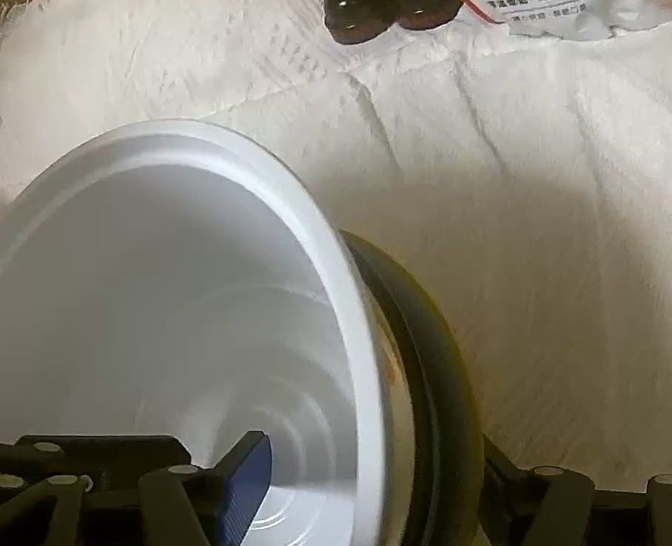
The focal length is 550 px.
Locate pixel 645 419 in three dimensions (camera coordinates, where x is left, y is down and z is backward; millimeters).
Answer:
(-99, 46, -152)

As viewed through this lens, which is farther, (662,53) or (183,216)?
(662,53)

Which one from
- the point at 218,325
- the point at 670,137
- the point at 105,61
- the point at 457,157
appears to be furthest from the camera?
the point at 105,61

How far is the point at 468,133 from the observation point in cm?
24.0

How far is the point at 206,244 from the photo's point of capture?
0.462 feet

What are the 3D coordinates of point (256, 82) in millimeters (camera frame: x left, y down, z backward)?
(51, -122, -336)

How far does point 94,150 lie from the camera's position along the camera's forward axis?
0.116 metres

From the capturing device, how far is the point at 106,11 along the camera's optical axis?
0.386 metres

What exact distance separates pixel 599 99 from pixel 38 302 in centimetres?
22.6

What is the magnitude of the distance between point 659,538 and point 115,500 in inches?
3.40

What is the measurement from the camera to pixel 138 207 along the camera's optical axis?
131 millimetres

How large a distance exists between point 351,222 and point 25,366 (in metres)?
0.154

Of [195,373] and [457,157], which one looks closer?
[195,373]

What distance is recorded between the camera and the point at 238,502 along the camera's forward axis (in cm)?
9.9

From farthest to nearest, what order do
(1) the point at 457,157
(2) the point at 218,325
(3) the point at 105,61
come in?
(3) the point at 105,61
(1) the point at 457,157
(2) the point at 218,325

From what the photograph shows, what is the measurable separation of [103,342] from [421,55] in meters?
0.220

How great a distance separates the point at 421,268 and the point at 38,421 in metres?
0.152

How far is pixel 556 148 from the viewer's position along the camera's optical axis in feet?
0.703

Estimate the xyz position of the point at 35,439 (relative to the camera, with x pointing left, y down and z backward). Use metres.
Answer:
(0.075, 0.040, -0.118)

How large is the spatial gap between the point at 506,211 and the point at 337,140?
103mm

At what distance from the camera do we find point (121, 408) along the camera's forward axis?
0.156 metres

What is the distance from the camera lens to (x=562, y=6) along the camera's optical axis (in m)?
0.215

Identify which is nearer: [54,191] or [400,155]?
[54,191]
